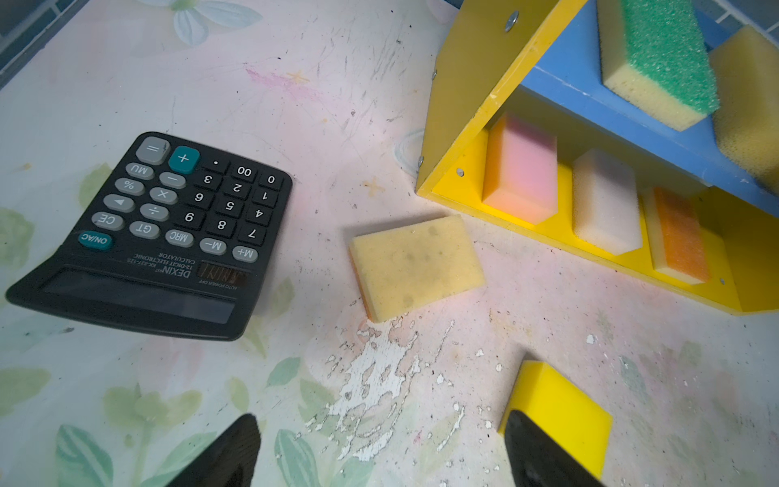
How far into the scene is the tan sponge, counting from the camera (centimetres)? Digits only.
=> 24.5
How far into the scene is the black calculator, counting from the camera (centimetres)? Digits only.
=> 19.3
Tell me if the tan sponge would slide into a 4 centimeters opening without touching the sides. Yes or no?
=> No.
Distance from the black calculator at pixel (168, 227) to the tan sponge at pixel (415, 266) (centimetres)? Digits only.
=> 19.0
